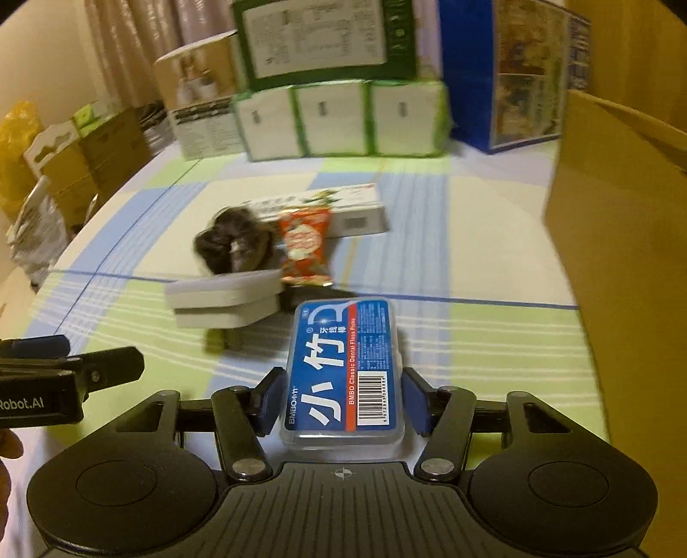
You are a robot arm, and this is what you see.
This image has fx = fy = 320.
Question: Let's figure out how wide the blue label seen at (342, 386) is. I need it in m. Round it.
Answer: Approx. 0.04 m.

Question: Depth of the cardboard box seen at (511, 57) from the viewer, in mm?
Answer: Approx. 254 mm.

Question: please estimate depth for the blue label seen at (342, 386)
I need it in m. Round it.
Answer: Approx. 0.12 m.

